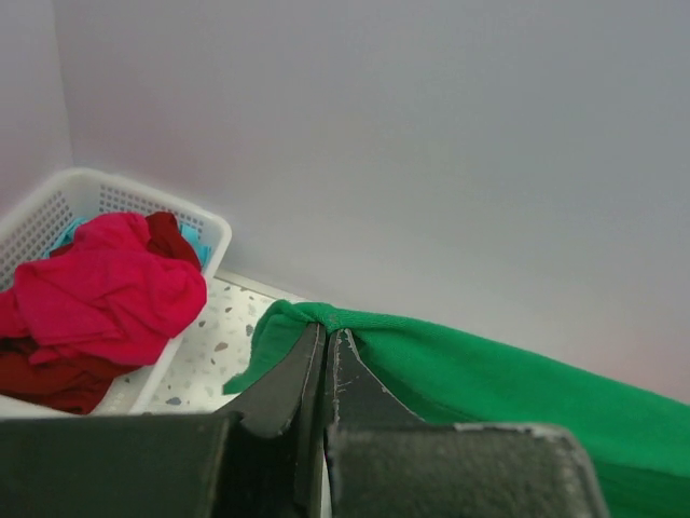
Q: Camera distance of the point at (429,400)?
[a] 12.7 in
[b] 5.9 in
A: [b]
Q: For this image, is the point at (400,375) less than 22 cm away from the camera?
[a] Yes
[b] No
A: [a]
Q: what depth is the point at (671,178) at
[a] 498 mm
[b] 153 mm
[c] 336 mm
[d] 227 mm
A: [a]
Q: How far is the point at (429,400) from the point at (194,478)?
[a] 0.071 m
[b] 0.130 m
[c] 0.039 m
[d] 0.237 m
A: [b]
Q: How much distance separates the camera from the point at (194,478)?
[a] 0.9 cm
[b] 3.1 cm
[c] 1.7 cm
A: [b]
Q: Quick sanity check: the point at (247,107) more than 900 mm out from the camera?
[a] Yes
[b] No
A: [b]
